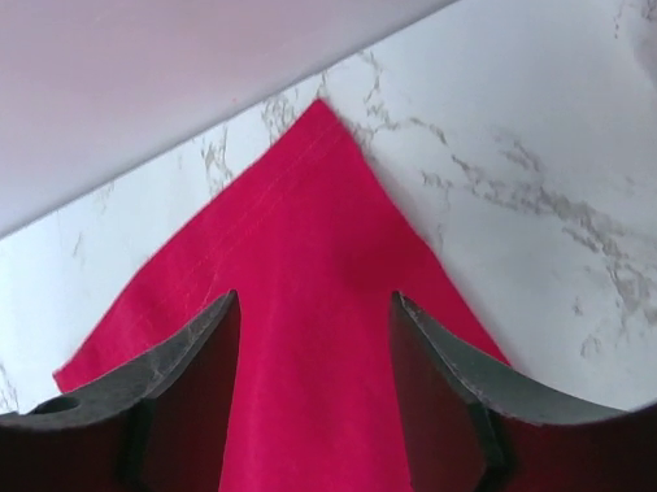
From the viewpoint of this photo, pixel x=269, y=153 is 8.3 in away.
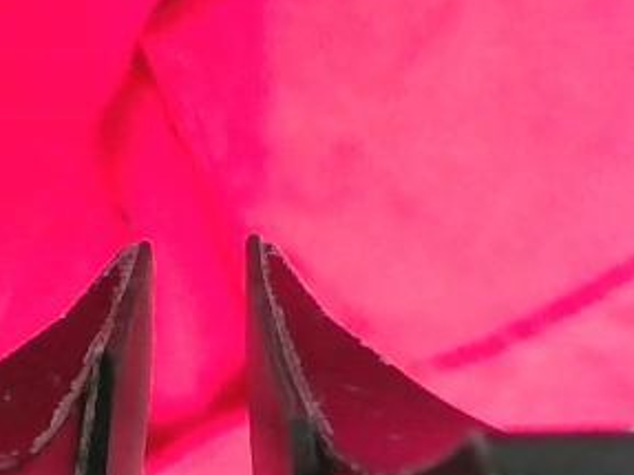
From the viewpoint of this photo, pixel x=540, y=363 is 10.4 in away.
